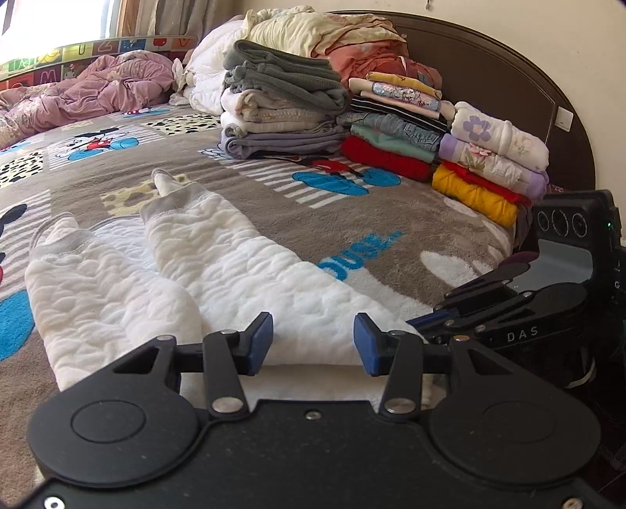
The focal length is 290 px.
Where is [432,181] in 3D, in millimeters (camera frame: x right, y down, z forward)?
(244, -145, 558)

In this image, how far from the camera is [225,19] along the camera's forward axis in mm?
1392

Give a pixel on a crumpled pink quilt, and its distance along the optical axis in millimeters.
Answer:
(98,86), 927 millimeters

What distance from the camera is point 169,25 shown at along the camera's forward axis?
116.4 centimetres

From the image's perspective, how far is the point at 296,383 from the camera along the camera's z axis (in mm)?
158

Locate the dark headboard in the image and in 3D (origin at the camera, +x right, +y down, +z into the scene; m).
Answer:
[489, 78], at (0.638, -0.632, 0.781)

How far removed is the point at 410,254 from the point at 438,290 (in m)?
0.06

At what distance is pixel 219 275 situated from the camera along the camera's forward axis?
197mm

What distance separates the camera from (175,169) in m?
0.43

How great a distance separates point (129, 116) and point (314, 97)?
0.81 metres

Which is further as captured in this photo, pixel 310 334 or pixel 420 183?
pixel 420 183

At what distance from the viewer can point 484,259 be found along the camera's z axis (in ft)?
1.15

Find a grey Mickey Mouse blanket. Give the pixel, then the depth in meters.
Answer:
(352, 219), 0.363 meters

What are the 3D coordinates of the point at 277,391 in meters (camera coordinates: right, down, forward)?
(-0.021, 0.079, 0.152)

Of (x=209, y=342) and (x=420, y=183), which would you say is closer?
(x=209, y=342)

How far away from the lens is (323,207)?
1.243ft

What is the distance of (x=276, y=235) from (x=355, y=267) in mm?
92

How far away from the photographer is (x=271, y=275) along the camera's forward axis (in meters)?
0.20

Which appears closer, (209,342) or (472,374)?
(472,374)

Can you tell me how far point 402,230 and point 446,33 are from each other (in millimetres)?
1023
